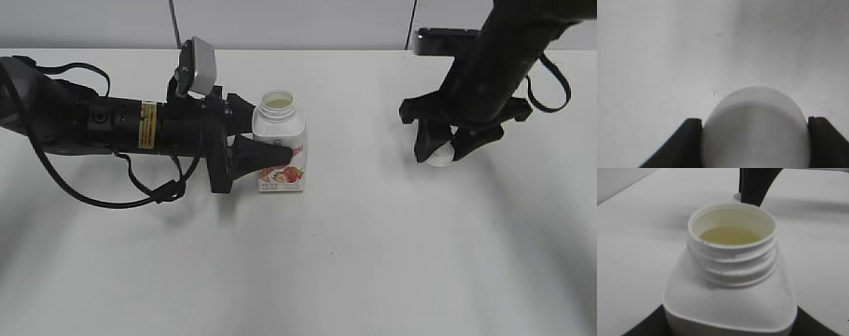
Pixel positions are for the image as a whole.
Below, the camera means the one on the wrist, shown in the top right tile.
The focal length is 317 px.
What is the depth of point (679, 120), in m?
0.170
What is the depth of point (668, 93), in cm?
16.7
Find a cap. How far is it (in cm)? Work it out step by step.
Pixel: (755, 144)
Endpoints: (701, 144), (809, 144)
Apparent size = 809 − 701 = 108 px
Actual size ≈ 3.5 cm
Depth = focal length × actual size ÷ apparent size = 317 × 3.5 ÷ 108 = 10.3 cm
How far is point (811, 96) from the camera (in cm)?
15.9
